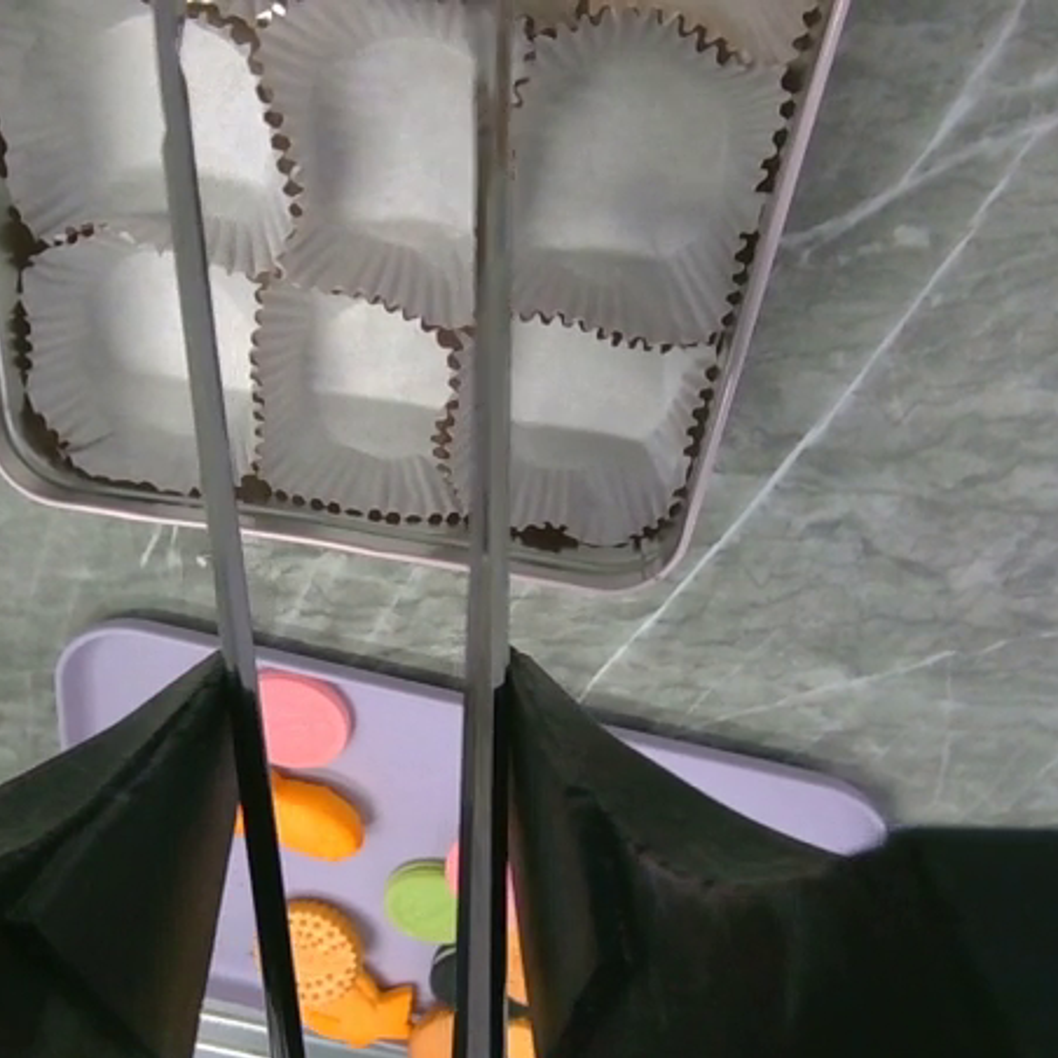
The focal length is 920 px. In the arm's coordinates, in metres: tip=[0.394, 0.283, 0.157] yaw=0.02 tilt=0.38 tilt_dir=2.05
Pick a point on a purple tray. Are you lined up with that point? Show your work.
Purple tray: pixel (396, 766)
Where the gripper would land: (458, 418)
Gap right in the picture ≈ -0.024 m
Gap up in the picture ≈ -0.155 m
Picture right, in the arm's axes = (cos(yaw), sin(yaw)) = (cos(0.02), sin(0.02)) = (1.000, 0.020)
Picture up, in the arm's axes = (-sin(yaw), cos(yaw)) = (-0.020, 1.000)
Move = gap right × picture right + gap up × picture up = -0.024 × (1.000, 0.020) + (-0.155) × (-0.020, 1.000) = (-0.021, -0.155) m
Goal = tip + move = (0.394, 0.283) + (-0.021, -0.155) = (0.373, 0.128) m
Distance to move = √((-0.021)² + (-0.155)²) = 0.156 m
Lined up (within 0.02 m)? 0.156 ≥ 0.02, so no
